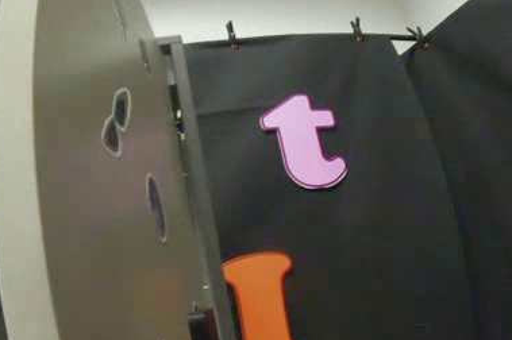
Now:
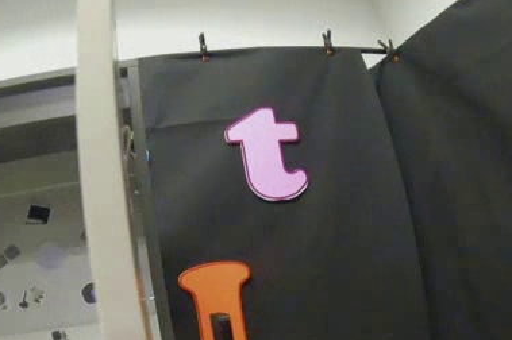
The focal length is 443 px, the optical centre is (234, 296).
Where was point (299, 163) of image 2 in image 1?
[336, 150]
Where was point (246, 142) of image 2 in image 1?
[282, 129]
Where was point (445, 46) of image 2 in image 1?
[476, 32]
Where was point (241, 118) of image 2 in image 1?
[275, 105]
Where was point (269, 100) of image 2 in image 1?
[303, 87]
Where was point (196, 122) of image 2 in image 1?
[231, 109]
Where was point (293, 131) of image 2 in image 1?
[329, 118]
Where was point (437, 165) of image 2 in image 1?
[474, 150]
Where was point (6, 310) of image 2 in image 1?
hidden
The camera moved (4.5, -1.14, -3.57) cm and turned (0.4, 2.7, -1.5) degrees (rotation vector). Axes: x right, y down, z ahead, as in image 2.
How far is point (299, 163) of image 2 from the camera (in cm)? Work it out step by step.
In image 1: (336, 150)
Lens distortion: too large to triangulate
Estimated depth ≈ 98.4 cm
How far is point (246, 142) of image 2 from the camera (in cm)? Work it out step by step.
In image 1: (282, 129)
Lens distortion: too large to triangulate
Estimated depth ≈ 96.9 cm
